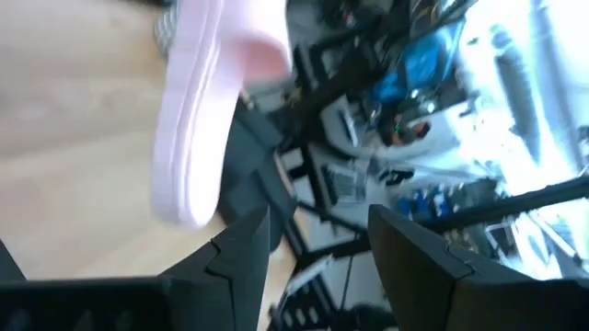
- For my depth test, please say which of the spot at (231, 268) and the spot at (488, 29) is the farther object.
- the spot at (488, 29)
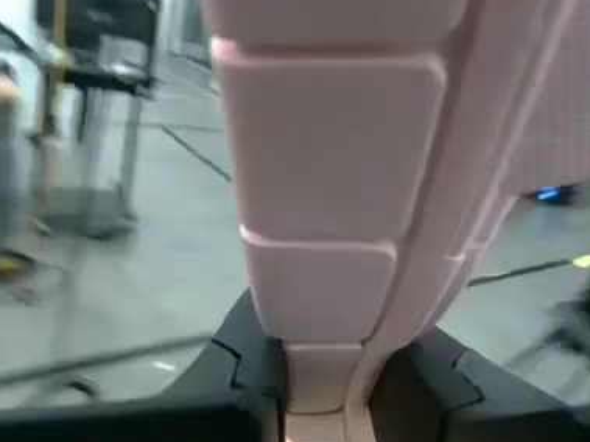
- For my depth test, please say which of the spot at (438, 192) and the spot at (119, 44) is the farther object.
- the spot at (119, 44)
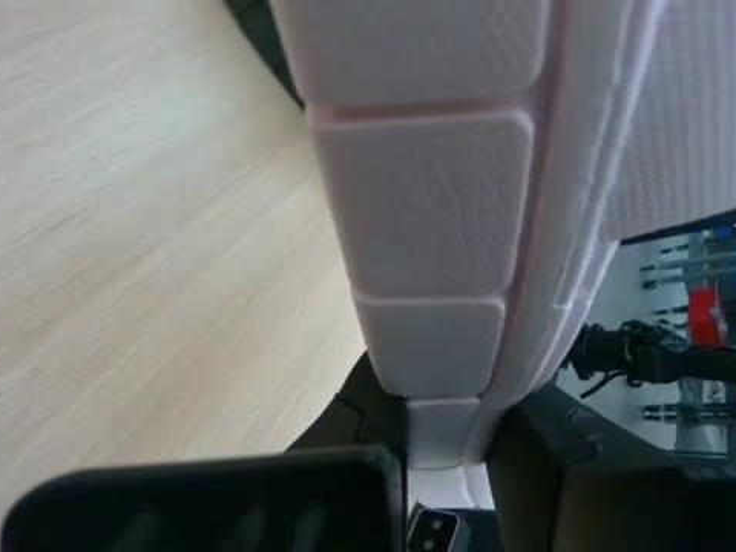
- For my depth test, please say which of the spot at (597, 371) and the spot at (63, 100) is the farther object.
- the spot at (597, 371)
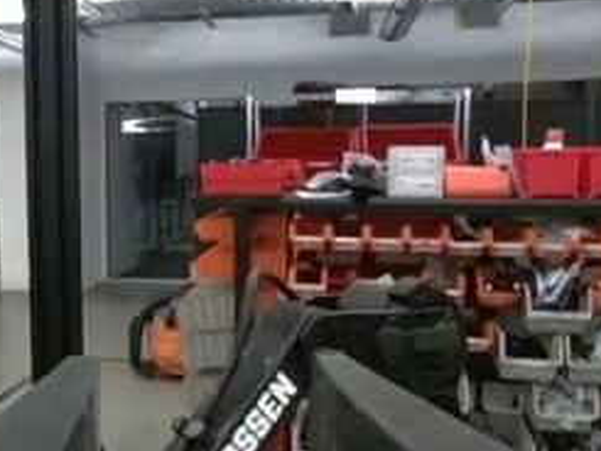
- For my depth test, please say which of the spot at (285, 241) and the spot at (364, 111) is the farther object.
- the spot at (364, 111)
